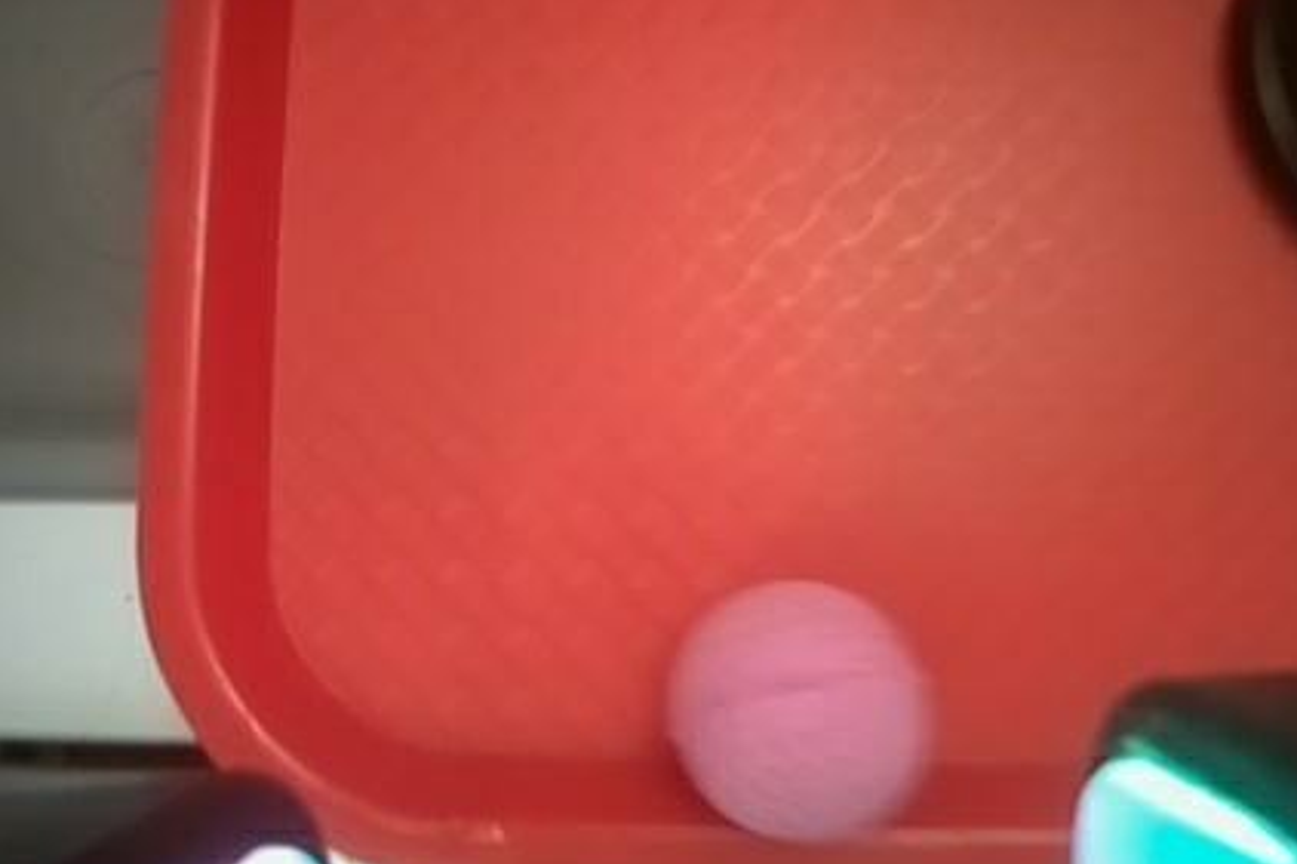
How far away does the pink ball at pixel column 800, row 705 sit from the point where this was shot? 0.155 m
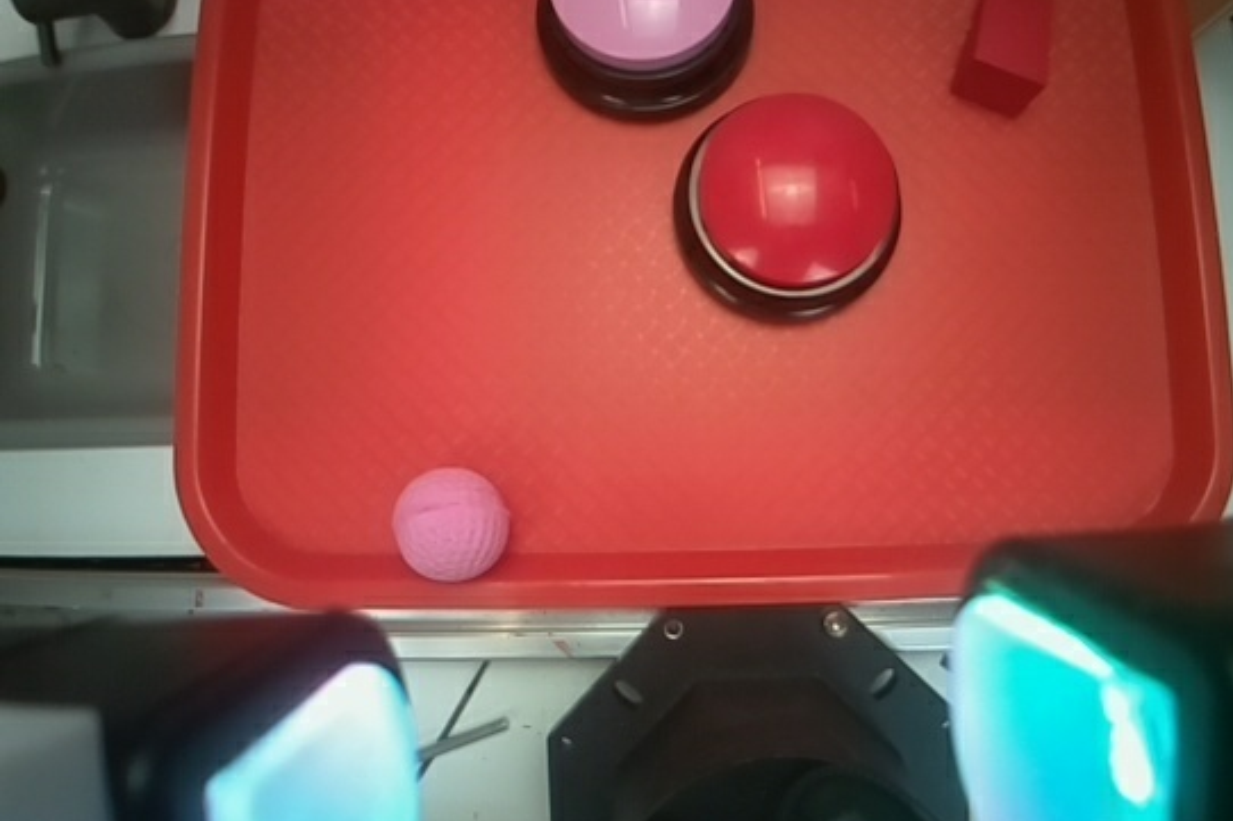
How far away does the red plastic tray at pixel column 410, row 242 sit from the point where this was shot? 0.308 m
